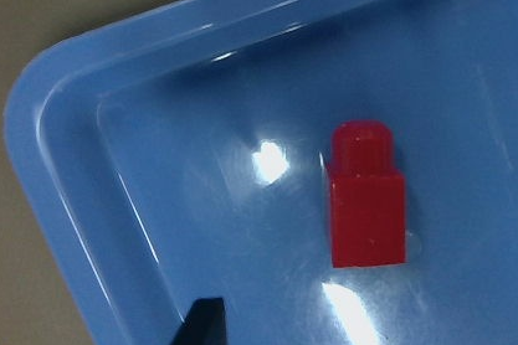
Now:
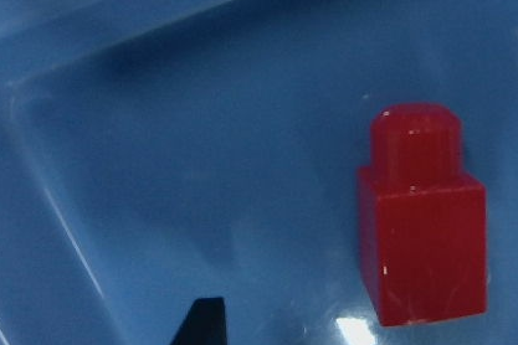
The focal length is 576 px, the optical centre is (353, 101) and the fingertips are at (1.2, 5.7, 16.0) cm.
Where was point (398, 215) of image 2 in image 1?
[346, 195]
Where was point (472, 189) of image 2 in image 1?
[397, 178]
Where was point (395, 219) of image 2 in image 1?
[344, 197]
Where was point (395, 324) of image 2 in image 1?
[343, 266]
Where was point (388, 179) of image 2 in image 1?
[342, 170]
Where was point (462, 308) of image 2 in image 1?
[388, 258]
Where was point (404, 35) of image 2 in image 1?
[359, 73]
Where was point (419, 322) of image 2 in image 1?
[358, 266]
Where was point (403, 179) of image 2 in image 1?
[351, 170]
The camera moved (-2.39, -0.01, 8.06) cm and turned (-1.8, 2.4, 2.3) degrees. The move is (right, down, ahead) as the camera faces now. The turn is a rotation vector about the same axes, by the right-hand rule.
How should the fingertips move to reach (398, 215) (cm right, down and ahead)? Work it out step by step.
In image 1: (346, 195)
Lens distortion: small
Without the rotation = (346, 195) rotated by (1.8, -2.4, -2.3) degrees = (325, 177)
Disparity in x = 325 − 398 = -73 px
Pixels from centre = 325 − 353 = -28 px
Depth = (focal length × move right − pixels from centre × move ahead) / disparity = (576 × (-2.39) − (-28) × 8.06) / (-73) = (-1376.64 − (-225.68)) / (-73) = -1150.96 / (-73) = 15.8 cm
Right of the camera = (x − centre x) × depth / focal length = (398 − 353) × 15.8 / 576 = 1.2 cm
Down from the camera = (y − centre y) × depth / focal length = (215 − 101) × 15.8 / 576 = 3.1 cm
Offset = (right, down, depth) − fingertips = (1.2, 3.1, 15.8) − (1.2, 5.7, 16.0) = (0.0, -2.6, -0.2) cm
Between the fingers? no
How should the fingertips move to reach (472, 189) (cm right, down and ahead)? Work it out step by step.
In image 1: (397, 178)
Lens distortion: small
Without the rotation = (397, 178) rotated by (1.8, -2.4, -2.3) degrees = (375, 158)
Disparity in x = 375 − 472 = -97 px
Pixels from centre = 375 − 353 = 22 px
Depth = (focal length × move right − pixels from centre × move ahead) / disparity = (576 × (-2.39) − 22 × 8.06) / (-97) = (-1376.64 − 177.32) / (-97) = -1553.96 / (-97) = 16.0 cm
Right of the camera = (x − centre x) × depth / focal length = (472 − 353) × 16.0 / 576 = 3.3 cm
Down from the camera = (y − centre y) × depth / focal length = (189 − 101) × 16.0 / 576 = 2.4 cm
Offset = (right, down, depth) − fingertips = (3.3, 2.4, 16.0) − (1.2, 5.7, 16.0) = (2.1, -3.3, 0.0) cm
Between the fingers? no
